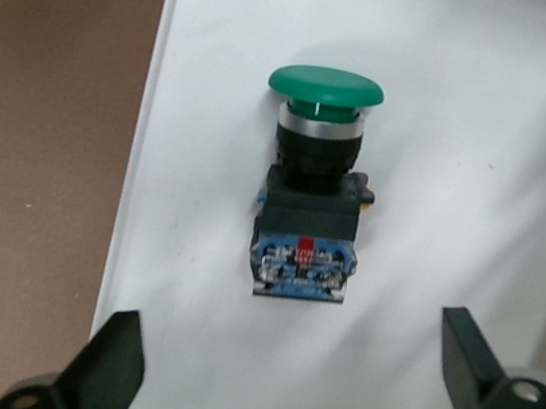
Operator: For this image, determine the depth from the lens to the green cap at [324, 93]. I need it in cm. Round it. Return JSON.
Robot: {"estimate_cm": 18}
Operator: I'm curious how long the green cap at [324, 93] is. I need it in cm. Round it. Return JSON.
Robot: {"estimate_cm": 4}
